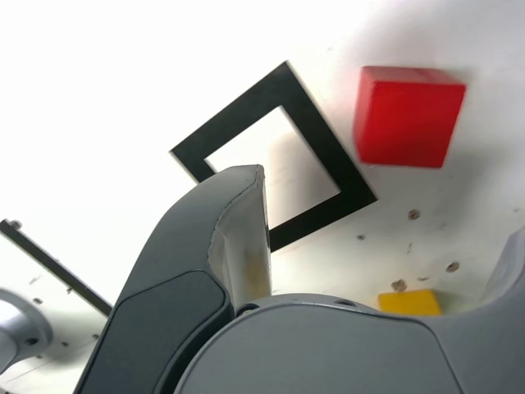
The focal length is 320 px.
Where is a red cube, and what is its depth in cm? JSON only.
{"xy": [407, 108], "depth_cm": 14.4}
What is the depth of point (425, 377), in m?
0.05
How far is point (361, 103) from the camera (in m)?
0.17
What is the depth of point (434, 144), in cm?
15.0
